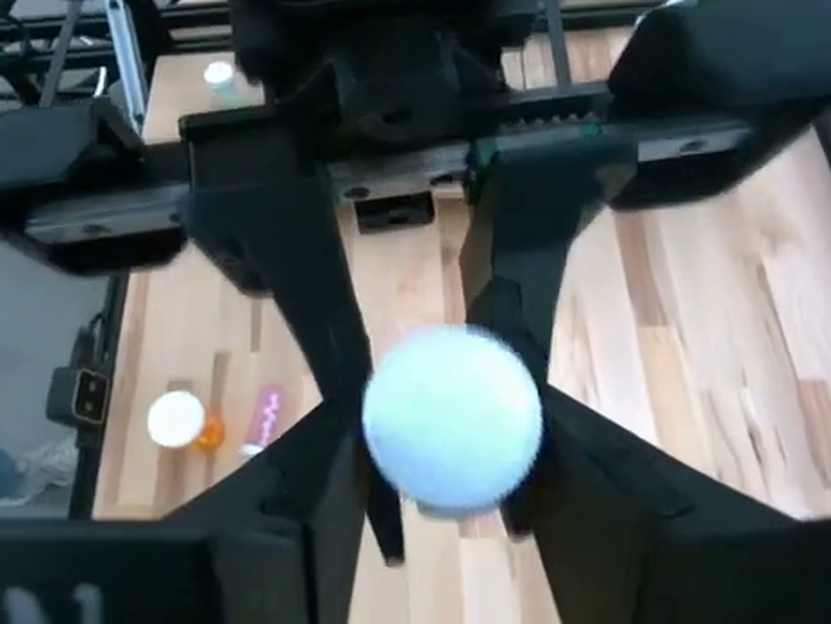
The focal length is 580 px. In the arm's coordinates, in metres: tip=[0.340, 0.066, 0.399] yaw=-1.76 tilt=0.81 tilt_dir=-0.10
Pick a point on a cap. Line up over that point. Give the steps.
Cap: pixel (454, 419)
Where the gripper would land: (444, 405)
Gap right in the image: about 0.002 m
Gap up in the image: about -0.010 m
Image right, in the arm's axes = (cos(yaw), sin(yaw)) = (cos(-1.76), sin(-1.76)) = (-0.188, -0.982)
Image up, in the arm's axes = (-sin(yaw), cos(yaw)) = (0.982, -0.188)
Move = gap right * image right + gap up * image up = 0.002 * (-0.188, -0.982) + (-0.010) * (0.982, -0.188) = (-0.010, 0.000) m
Target = tip + move = (0.340, 0.066) + (-0.010, 0.000) = (0.330, 0.066) m
Length of the move = sqrt((-0.010)^2 + 0.000^2) = 0.010 m
Lined up before the move (within 0.02 m)? 0.010 < 0.02, so yes
